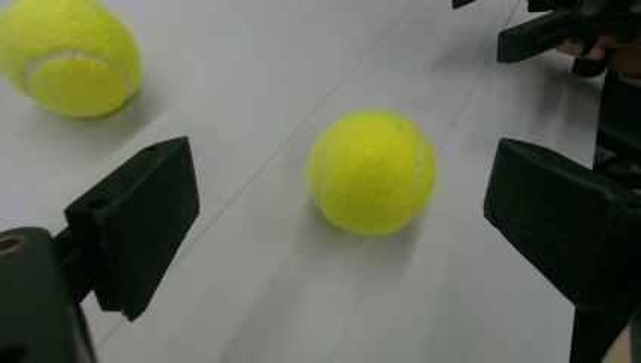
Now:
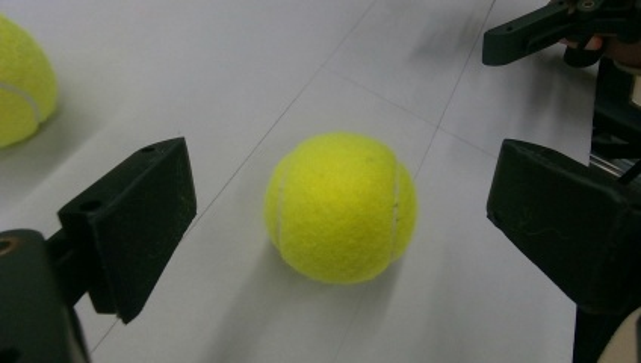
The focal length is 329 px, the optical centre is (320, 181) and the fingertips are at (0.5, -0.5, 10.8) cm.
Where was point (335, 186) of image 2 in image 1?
[370, 143]
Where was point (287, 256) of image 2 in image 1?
[327, 205]
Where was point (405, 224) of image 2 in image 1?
[426, 181]
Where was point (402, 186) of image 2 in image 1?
[424, 150]
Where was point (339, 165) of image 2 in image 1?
[374, 129]
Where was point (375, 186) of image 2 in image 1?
[403, 145]
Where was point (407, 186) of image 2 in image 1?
[428, 151]
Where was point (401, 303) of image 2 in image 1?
[419, 263]
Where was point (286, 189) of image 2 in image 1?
[330, 147]
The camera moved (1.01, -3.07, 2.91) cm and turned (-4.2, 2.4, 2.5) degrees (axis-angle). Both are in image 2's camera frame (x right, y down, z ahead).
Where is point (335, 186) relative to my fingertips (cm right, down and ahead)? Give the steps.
Match in image 1: (370, 143)
Lens distortion: small
With the camera's turn undone = (370, 143) rotated by (4.2, -2.4, -2.5) degrees = (354, 117)
Shift in y = 117 - 186 = -69 px
Pixels from centre = 117 - 181 = -64 px
Depth = (focal length · move down - pixels from centre · move ahead) / shift = (329 · (-3.07) - (-64) · 2.91) / (-69) = (-1010.03 - (-186.24)) / (-69) = -823.79 / (-69) = 11.9 cm
Right of the camera = (x - centre x) · depth / focal length = (335 - 320) · 11.9 / 329 = 0.5 cm
Down from the camera = (y - centre y) · depth / focal length = (186 - 181) · 11.9 / 329 = 0.2 cm
Offset = (right, down, depth) - fingertips = (0.5, 0.2, 11.9) - (0.5, -0.5, 10.8) = (0.0, 0.7, 1.1) cm
Would the fingertips close on that exact spot? maybe
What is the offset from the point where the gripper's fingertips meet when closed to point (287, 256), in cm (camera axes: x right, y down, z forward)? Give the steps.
Match in image 1: (327, 205)
Lens distortion: small
With the camera's turn undone = (327, 205) rotated by (4.2, -2.4, -2.5) degrees = (314, 181)
Shift in y = 181 - 256 = -75 px
Pixels from centre = 181 - 181 = 0 px
Depth = (focal length · move down - pixels from centre · move ahead) / shift = (329 · (-3.07) - 0 · 2.91) / (-75) = (-1010.03 - 0) / (-75) = -1010.03 / (-75) = 13.5 cm
Right of the camera = (x - centre x) · depth / focal length = (287 - 320) · 13.5 / 329 = -1.4 cm
Down from the camera = (y - centre y) · depth / focal length = (256 - 181) · 13.5 / 329 = 3.1 cm
Offset = (right, down, depth) - fingertips = (-1.4, 3.1, 13.5) - (0.5, -0.5, 10.8) = (-1.9, 3.6, 2.7) cm
Would the fingertips close on that exact spot? no
